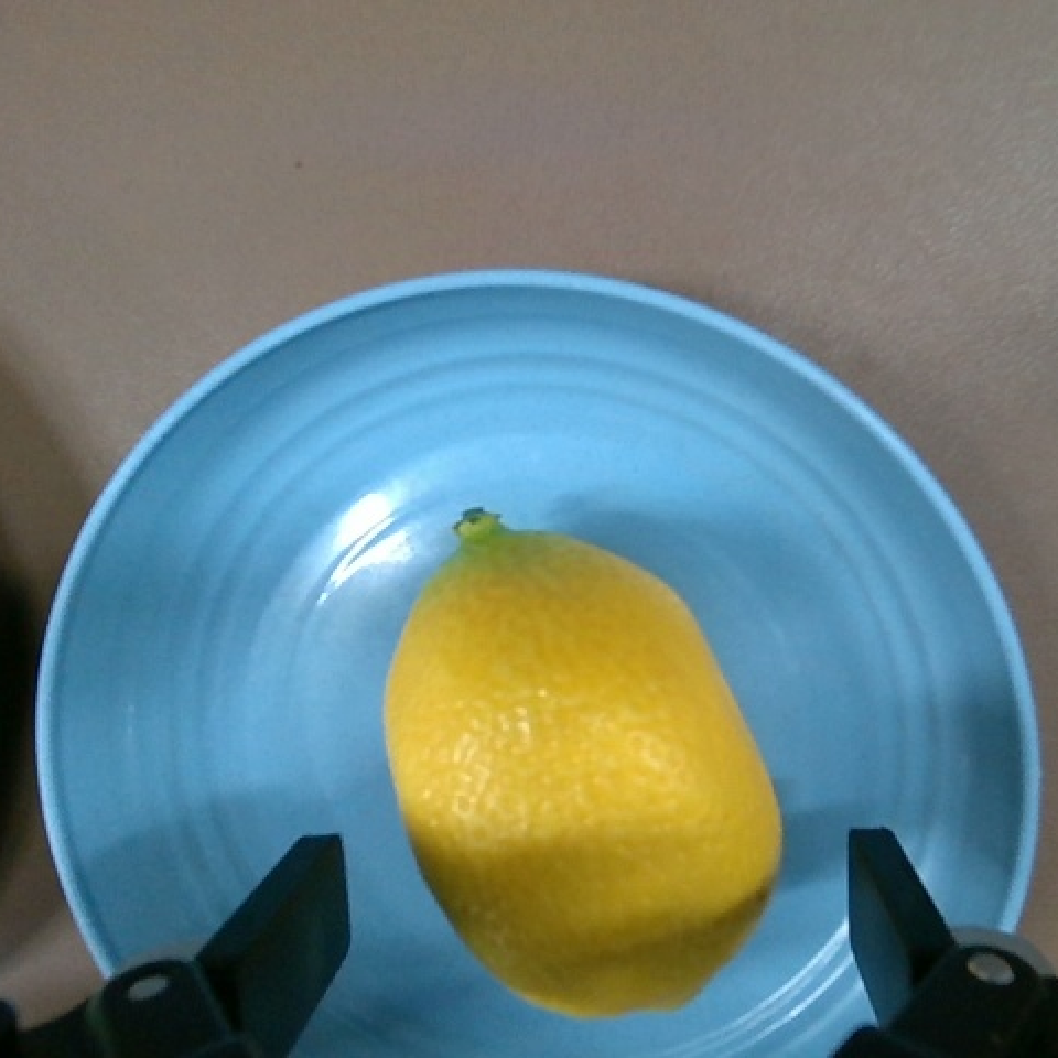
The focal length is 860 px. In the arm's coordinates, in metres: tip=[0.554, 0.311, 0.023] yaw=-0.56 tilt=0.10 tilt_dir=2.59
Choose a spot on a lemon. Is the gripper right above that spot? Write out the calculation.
Lemon: pixel (589, 805)
Where the gripper would land: (599, 843)
Offset right in the picture ≈ 0.006 m
Offset up in the picture ≈ 0.025 m
Picture right, in the arm's axes = (cos(yaw), sin(yaw)) = (cos(-0.56), sin(-0.56)) = (0.847, -0.531)
Picture up, in the arm's axes = (-sin(yaw), cos(yaw)) = (0.531, 0.847)
Move = offset right × picture right + offset up × picture up = 0.006 × (0.847, -0.531) + 0.025 × (0.531, 0.847) = (0.018, 0.018) m
Goal = tip + move = (0.554, 0.311) + (0.018, 0.018) = (0.572, 0.329) m
Length of the move = √(0.018² + 0.018²) = 0.025 m
Lined up (within 0.02 m)? 0.025 ≥ 0.02, so no
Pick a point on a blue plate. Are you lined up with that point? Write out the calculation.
Blue plate: pixel (250, 560)
Where the gripper would land: (599, 843)
Offset right in the picture ≈ -0.074 m
Offset up in the picture ≈ 0.053 m
Picture right, in the arm's axes = (cos(yaw), sin(yaw)) = (cos(-0.56), sin(-0.56)) = (0.847, -0.531)
Picture up, in the arm's axes = (-sin(yaw), cos(yaw)) = (0.531, 0.847)
Move = offset right × picture right + offset up × picture up = -0.074 × (0.847, -0.531) + 0.053 × (0.531, 0.847) = (-0.035, 0.084) m
Goal = tip + move = (0.554, 0.311) + (-0.035, 0.084) = (0.519, 0.395) m
Length of the move = √((-0.035)² + 0.084²) = 0.091 m
Lined up (within 0.02 m)? 0.091 ≥ 0.02, so no
